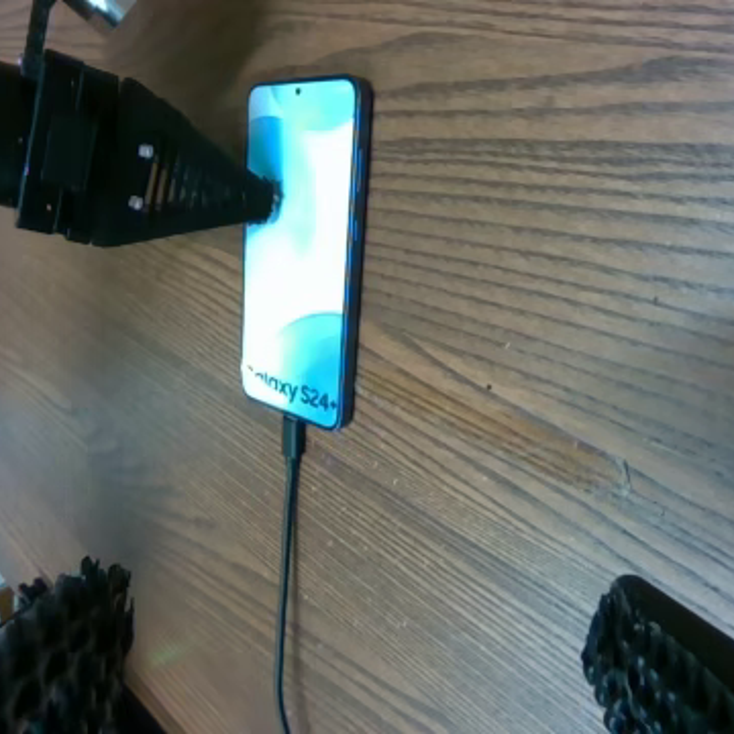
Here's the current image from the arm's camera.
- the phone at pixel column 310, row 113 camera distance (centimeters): 29.5
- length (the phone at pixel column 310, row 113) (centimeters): 15.5
